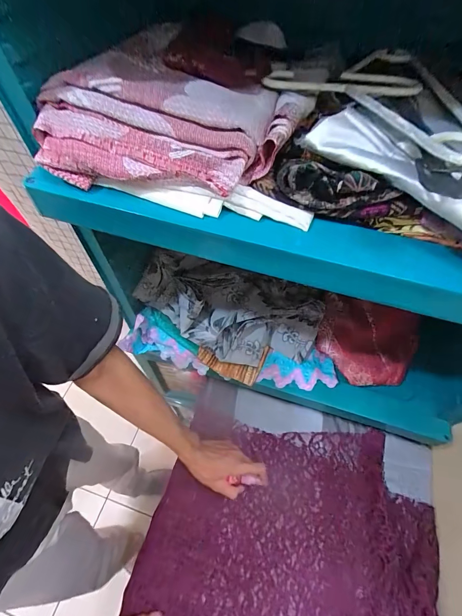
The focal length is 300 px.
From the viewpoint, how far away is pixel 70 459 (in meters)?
0.51

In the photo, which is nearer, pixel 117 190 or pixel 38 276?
pixel 38 276

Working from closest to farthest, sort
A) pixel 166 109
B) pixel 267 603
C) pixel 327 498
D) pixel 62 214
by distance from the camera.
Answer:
pixel 166 109, pixel 62 214, pixel 267 603, pixel 327 498

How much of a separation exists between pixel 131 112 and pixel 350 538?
2.456ft

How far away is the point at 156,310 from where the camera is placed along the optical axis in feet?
2.20

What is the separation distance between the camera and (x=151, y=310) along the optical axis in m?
0.68

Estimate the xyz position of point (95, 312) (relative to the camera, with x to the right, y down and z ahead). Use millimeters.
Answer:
(-150, 5, 335)

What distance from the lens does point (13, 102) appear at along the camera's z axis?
29.7 centimetres

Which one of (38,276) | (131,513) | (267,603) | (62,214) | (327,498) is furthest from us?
(131,513)

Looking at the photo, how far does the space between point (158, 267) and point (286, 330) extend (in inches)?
12.26

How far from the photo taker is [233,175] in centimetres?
29.4

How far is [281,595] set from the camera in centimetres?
52.2

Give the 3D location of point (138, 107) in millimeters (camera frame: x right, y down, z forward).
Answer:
(-93, -200, 303)

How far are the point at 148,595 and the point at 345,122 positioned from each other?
742mm

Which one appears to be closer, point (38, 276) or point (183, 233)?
point (38, 276)

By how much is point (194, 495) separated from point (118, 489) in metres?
0.61

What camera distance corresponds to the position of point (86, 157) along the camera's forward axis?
1.001 feet

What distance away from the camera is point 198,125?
303 mm

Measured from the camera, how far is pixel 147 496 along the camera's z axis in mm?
1231

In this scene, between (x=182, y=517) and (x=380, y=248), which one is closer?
(x=380, y=248)

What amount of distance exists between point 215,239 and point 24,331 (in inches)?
7.68

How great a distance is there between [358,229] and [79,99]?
1.011ft

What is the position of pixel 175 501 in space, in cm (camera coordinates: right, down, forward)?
(-10.8, 37.7, 59.0)
